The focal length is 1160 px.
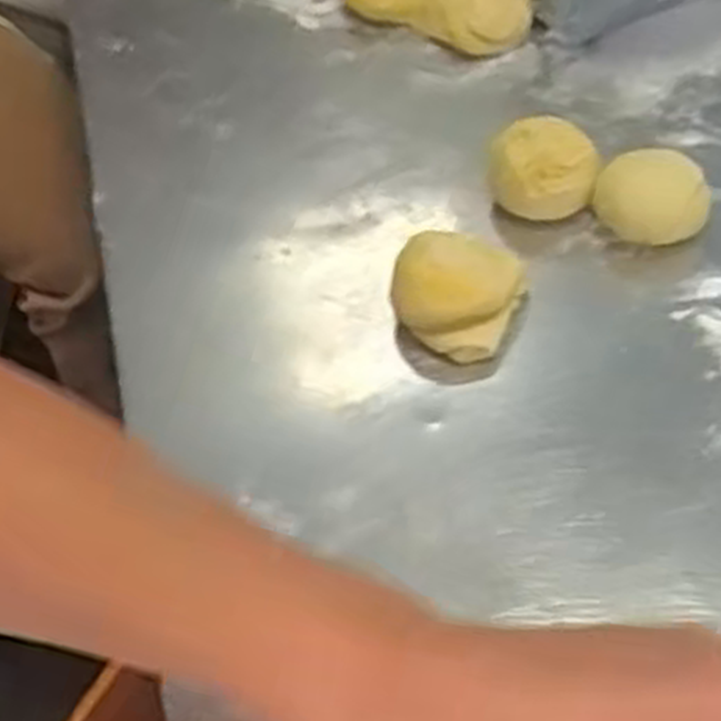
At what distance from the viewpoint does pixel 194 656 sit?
0.275 meters

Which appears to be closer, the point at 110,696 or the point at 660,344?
the point at 660,344

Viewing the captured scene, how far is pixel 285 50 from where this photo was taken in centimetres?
64.5

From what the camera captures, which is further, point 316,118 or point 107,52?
point 107,52

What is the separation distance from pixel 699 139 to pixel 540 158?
0.104 meters

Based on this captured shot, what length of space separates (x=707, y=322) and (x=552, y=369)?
67 millimetres

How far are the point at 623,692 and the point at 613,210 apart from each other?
11.71 inches

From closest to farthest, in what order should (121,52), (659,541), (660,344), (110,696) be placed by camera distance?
(659,541) → (660,344) → (110,696) → (121,52)

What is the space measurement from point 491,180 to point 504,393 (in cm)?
10.7

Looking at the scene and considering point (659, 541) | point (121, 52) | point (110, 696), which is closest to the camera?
point (659, 541)

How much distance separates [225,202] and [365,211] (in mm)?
70

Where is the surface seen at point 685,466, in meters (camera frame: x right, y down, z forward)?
(0.122, 0.039, 0.426)

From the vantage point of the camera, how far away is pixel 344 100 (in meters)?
0.603

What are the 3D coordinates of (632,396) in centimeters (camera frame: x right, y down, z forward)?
(10.7, 1.4, 45.1)

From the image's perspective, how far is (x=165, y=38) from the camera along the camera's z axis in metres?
0.654

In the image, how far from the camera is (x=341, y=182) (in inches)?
22.15

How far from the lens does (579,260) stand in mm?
511

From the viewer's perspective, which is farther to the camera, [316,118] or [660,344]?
[316,118]

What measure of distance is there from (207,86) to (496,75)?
0.480 feet

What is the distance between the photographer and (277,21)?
2.181ft

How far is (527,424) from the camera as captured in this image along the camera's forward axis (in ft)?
1.479

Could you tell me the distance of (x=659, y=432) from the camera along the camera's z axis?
1.434 ft

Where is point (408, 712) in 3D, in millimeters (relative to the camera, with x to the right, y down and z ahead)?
(11, 79, 254)
